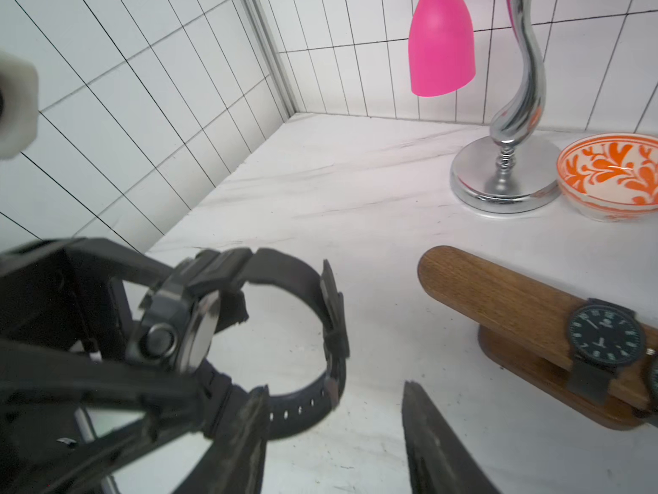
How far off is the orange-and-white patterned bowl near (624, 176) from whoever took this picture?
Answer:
35.7 cm.
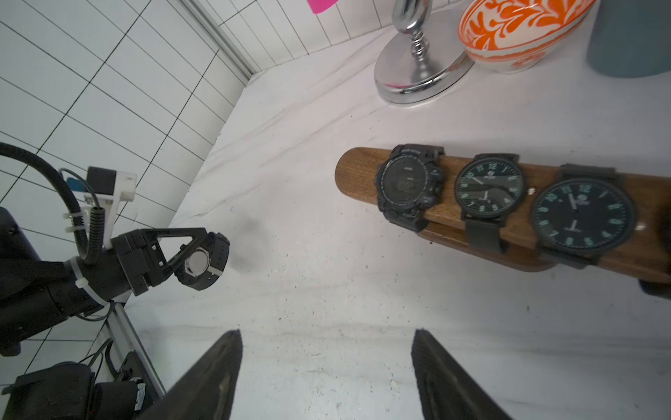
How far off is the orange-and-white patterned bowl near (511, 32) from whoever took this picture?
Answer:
28.1 cm.
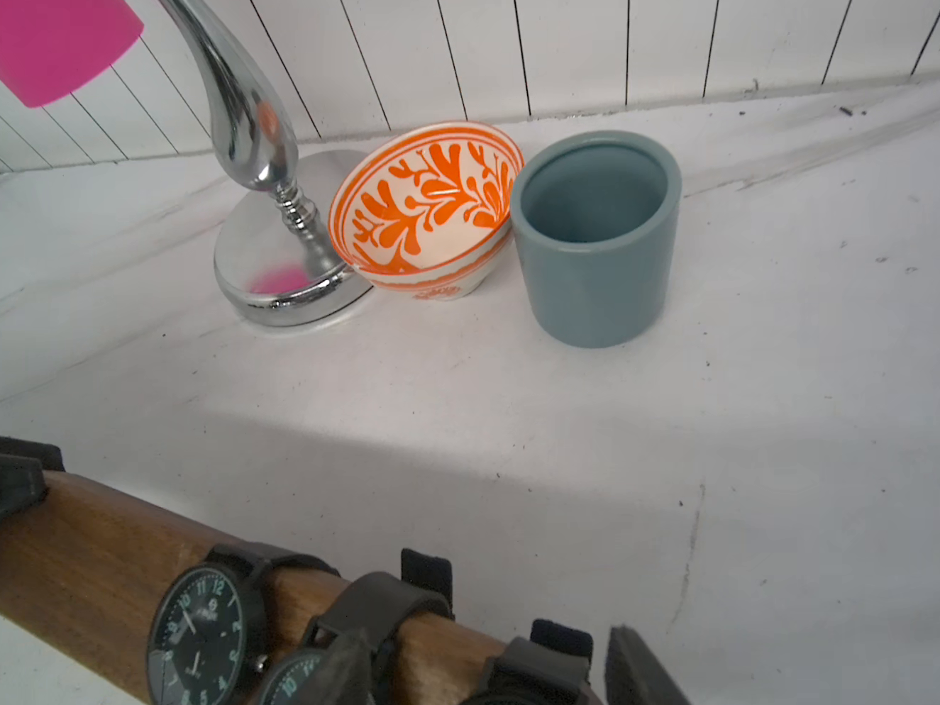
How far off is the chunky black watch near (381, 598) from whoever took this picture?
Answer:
13.8 cm.
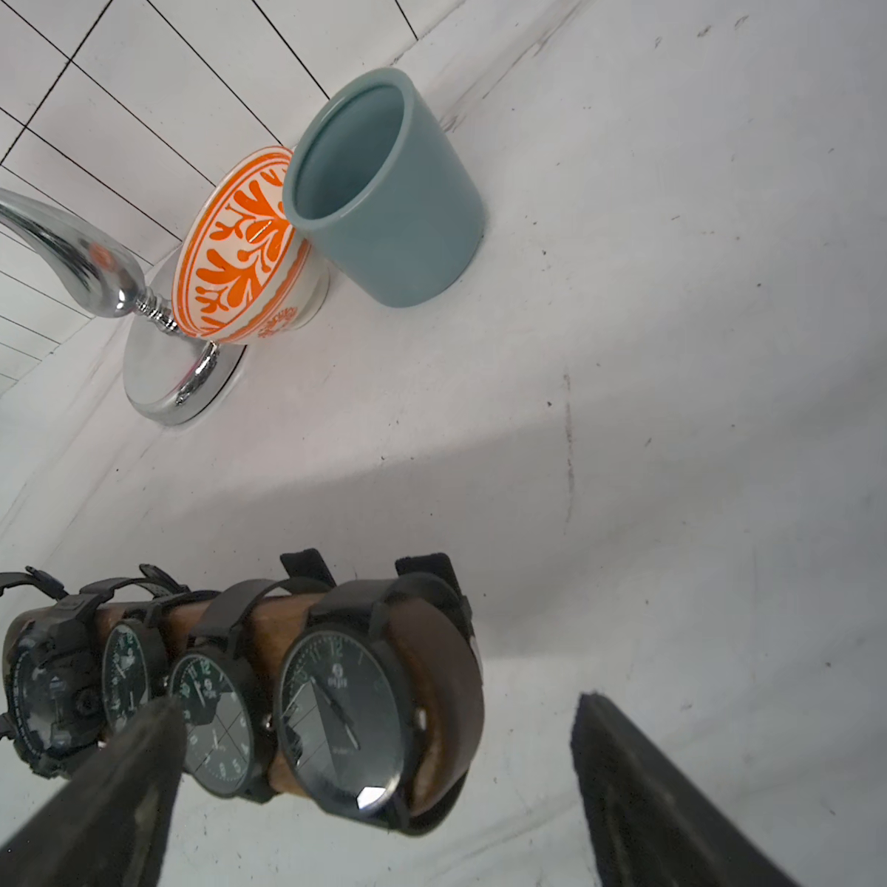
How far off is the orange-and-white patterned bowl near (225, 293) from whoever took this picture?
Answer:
33.4 cm.
